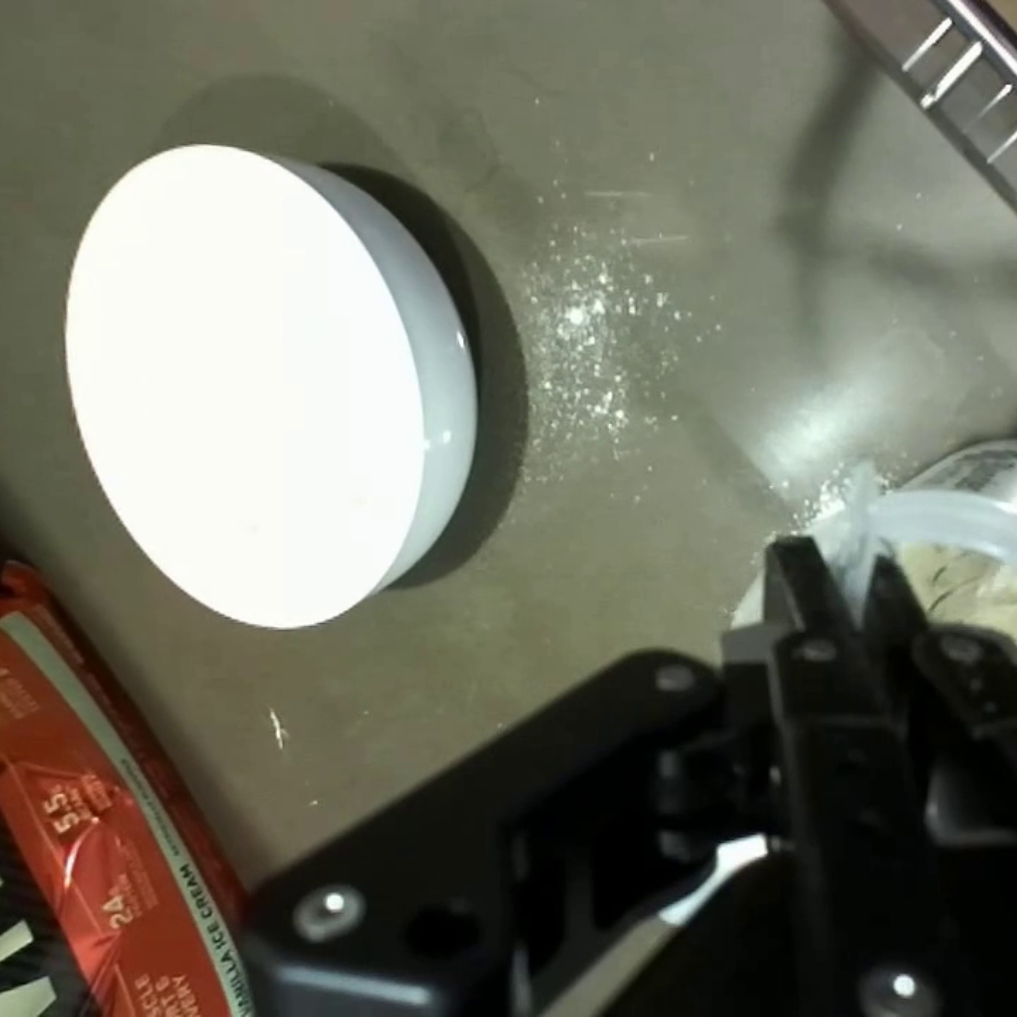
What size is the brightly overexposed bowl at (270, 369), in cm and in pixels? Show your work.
True size ~ 16.3 cm
Edges: (144, 161), (386, 584)
Apparent size = sqrt((386 - 144)**2 + (584 - 161)**2) = 487 px
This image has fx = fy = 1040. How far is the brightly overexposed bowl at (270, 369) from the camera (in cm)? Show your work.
Depth = focal length * true size / apparent size = 1040 * 16.3 / 487 = 34.8 cm
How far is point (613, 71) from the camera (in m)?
0.336
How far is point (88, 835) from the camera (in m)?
0.473
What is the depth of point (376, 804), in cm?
47.5
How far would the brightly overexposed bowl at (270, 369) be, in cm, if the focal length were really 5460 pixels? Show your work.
Depth = focal length * true size / apparent size = 5460 * 16.3 / 487 = 182.7 cm
